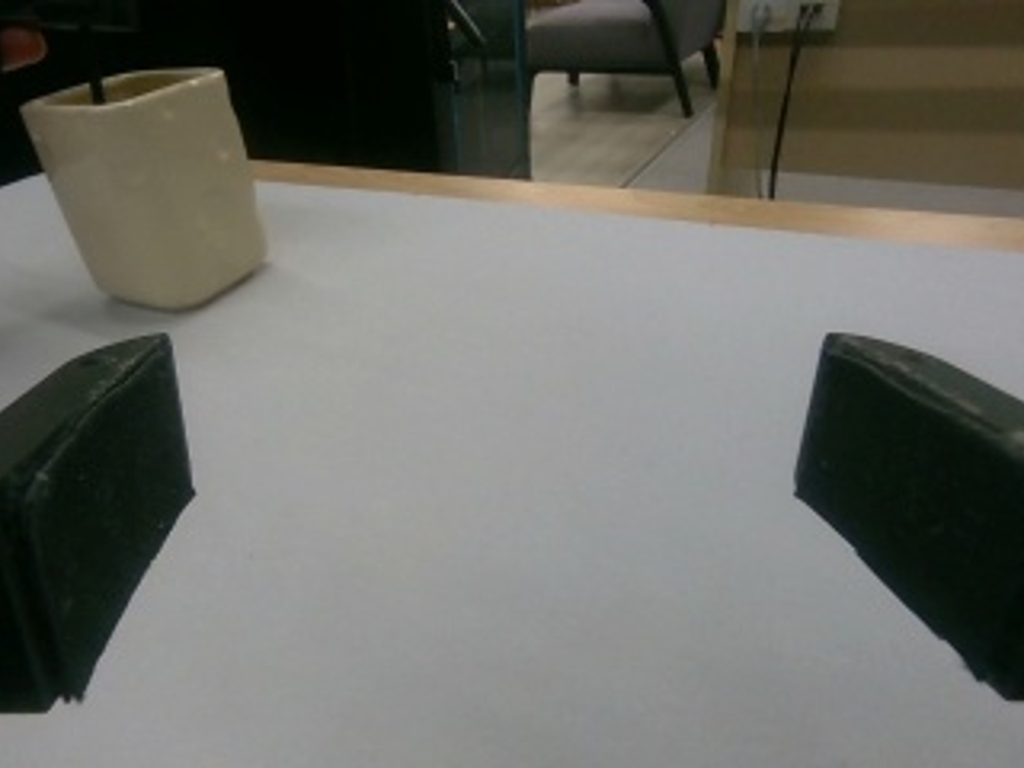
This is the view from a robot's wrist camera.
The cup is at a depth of 0.324 m.
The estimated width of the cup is 0.099 m.
